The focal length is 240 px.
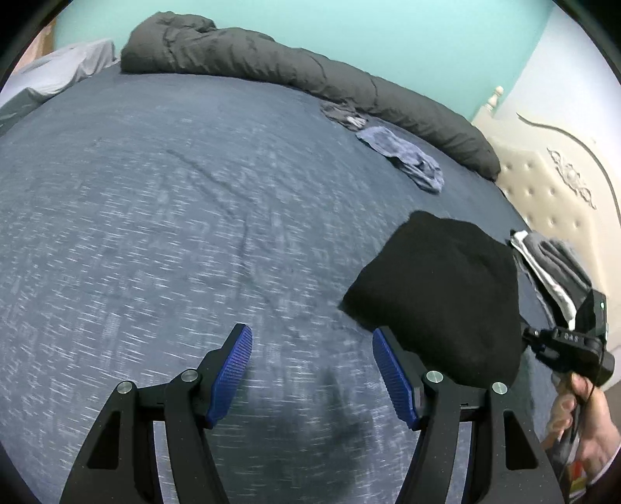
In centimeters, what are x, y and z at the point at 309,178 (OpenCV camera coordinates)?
(-0.3, -13.5, 35.4)

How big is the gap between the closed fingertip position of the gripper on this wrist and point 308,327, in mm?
88

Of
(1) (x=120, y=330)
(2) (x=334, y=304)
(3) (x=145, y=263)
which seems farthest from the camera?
(2) (x=334, y=304)

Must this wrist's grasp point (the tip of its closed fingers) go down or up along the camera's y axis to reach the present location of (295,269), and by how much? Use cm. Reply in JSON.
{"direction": "up", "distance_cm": 3.2}

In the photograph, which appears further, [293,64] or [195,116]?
[293,64]

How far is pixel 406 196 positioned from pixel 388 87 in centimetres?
65.0

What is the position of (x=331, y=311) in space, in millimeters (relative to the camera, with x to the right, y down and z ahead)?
(19, 44, 235)

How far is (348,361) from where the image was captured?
20.8cm

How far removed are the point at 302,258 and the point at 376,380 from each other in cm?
14.6

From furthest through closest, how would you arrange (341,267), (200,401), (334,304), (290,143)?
(290,143)
(341,267)
(334,304)
(200,401)

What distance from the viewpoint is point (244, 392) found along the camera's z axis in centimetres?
16.1

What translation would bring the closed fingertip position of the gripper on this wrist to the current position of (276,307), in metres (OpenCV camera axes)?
(-0.031, 0.003, 0.086)

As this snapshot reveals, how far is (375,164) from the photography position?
492mm

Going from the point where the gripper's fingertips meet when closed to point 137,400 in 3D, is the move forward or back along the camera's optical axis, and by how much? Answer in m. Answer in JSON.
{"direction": "back", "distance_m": 0.073}

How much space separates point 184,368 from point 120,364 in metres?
0.053

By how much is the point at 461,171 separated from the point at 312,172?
838 millimetres

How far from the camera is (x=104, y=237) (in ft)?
0.570

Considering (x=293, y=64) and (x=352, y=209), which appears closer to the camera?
(x=352, y=209)

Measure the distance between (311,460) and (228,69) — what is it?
92.3 cm

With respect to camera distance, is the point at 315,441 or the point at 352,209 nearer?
the point at 315,441

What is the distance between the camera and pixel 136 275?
0.173m

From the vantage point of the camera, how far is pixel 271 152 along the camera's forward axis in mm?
361

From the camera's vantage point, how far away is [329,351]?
0.684 feet

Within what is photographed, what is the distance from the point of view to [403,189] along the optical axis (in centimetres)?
47.2

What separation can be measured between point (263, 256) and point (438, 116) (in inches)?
40.14

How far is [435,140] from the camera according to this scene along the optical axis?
2.724ft

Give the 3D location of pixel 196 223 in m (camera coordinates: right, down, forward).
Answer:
(-0.120, -0.045, 0.230)
